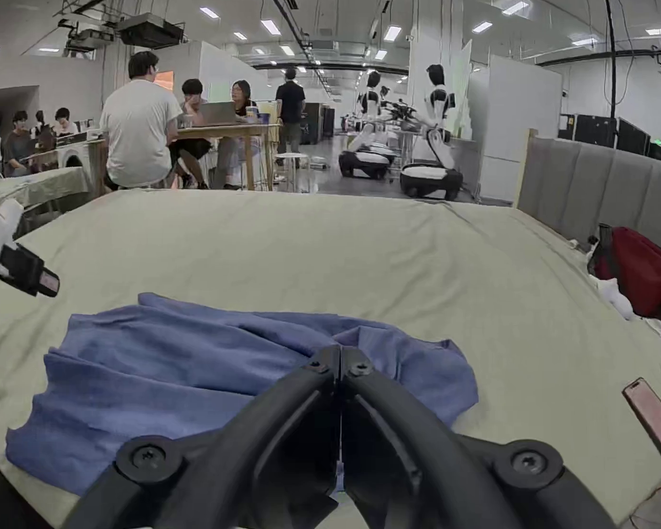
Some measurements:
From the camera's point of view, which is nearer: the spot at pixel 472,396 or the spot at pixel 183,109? spot at pixel 472,396
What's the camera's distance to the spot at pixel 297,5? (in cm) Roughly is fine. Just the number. 510
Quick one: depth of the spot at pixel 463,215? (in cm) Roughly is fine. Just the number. 91
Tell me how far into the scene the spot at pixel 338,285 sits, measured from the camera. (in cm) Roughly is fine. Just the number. 51
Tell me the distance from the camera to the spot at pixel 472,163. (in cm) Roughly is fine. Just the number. 288
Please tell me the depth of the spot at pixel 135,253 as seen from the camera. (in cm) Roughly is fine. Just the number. 56
